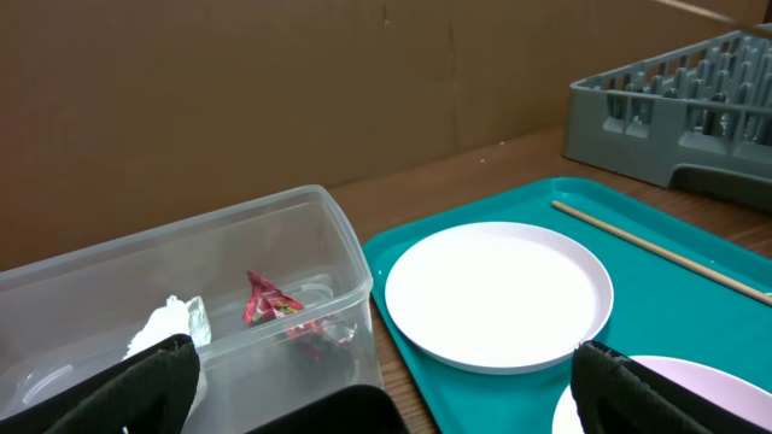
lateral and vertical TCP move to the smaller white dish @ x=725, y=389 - right by 17.3 cm, down by 9.4 cm
